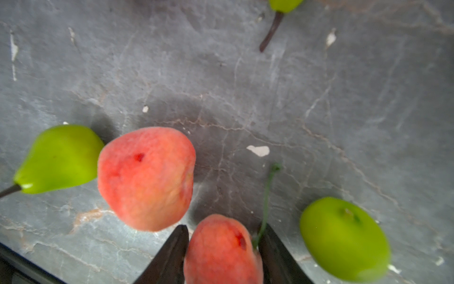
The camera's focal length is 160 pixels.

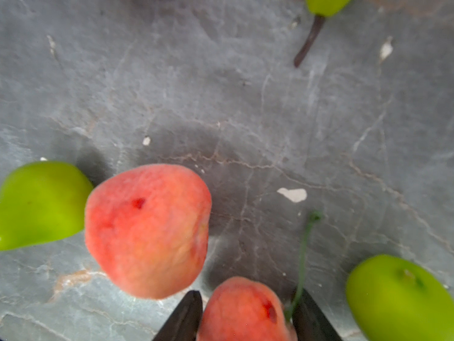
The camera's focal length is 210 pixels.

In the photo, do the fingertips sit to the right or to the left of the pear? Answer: right
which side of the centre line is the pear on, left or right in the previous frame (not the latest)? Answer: left
